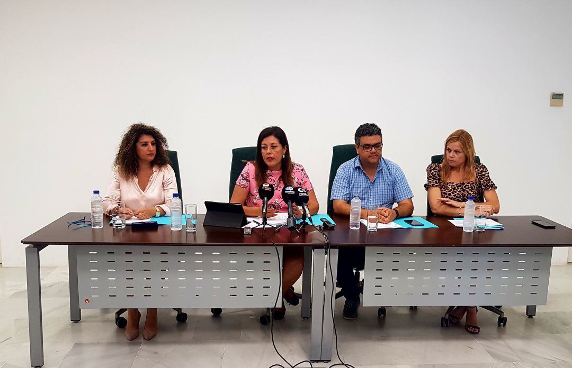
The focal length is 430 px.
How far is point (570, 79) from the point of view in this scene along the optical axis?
12.4ft

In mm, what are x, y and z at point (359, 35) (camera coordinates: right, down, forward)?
(612, -1240, 3629)

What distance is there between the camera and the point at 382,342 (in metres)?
2.51

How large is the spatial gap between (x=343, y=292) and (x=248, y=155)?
3.63ft

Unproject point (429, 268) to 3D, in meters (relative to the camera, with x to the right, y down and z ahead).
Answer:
(0.76, 0.45, 2.30)

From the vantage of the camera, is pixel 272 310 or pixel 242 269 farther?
pixel 272 310

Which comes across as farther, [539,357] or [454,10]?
[454,10]

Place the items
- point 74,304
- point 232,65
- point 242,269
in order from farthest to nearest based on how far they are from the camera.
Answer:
point 232,65 → point 74,304 → point 242,269

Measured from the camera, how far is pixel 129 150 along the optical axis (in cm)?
274

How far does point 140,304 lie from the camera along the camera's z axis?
2240 mm

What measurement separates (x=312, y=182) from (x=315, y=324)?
1749 millimetres

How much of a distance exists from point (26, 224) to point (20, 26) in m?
1.65

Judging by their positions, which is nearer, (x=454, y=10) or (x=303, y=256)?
(x=303, y=256)

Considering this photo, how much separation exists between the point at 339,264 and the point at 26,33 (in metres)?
3.06

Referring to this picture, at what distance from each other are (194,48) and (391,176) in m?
1.94

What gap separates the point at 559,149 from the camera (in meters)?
3.89

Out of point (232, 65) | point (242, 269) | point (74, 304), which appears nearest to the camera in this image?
point (242, 269)

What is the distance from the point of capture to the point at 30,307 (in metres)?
2.13

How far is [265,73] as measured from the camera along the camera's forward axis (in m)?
3.64

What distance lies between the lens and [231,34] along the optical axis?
3.58m

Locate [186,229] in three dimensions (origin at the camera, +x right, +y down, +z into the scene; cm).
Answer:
(-52, 24, 229)

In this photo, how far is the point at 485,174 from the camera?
2.85m

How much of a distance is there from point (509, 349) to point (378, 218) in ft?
3.38
